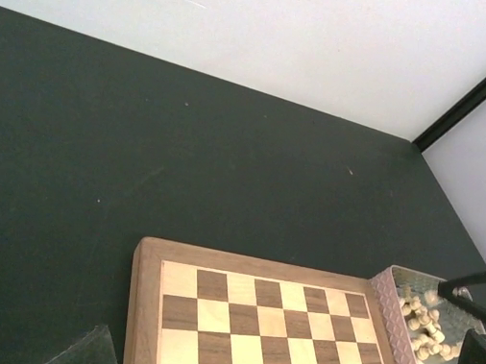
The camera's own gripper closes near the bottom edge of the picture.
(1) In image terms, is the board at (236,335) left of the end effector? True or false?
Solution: true
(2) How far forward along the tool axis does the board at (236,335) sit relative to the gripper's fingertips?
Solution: approx. 0.187 metres
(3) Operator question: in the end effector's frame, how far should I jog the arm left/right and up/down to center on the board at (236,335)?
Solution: left by 0.047 metres / down by 0.163 metres
